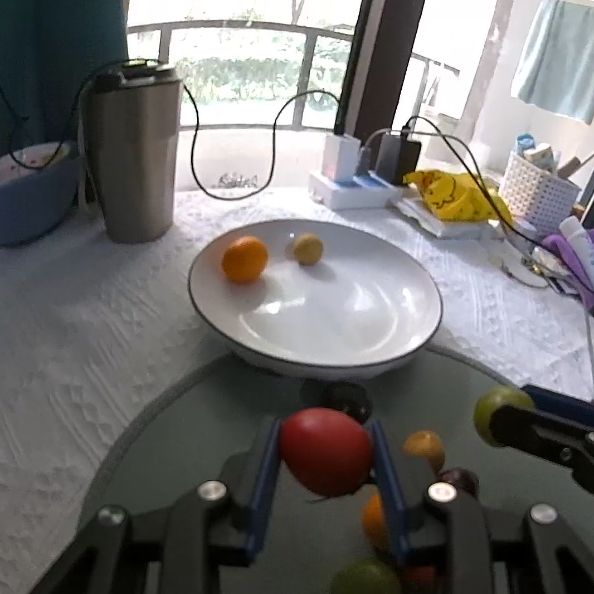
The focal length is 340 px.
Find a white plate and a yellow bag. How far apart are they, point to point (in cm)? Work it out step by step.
White plate: at (354, 311), depth ≈ 24.9 cm
Yellow bag: at (454, 197), depth ≈ 35.8 cm
Gap across the image ≈ 19.9 cm
Depth gap = 35.8 - 24.9 = 10.9 cm
Distance = √(gap across the image² + depth gap²) = √(19.9² + 10.9²) = 22.7 cm
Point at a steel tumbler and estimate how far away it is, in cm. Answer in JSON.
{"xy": [137, 156], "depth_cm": 22.0}
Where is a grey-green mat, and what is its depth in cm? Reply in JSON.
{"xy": [193, 428], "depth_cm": 16.7}
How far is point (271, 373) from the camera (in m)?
0.202
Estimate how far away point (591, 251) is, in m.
0.332
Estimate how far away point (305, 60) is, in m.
1.371
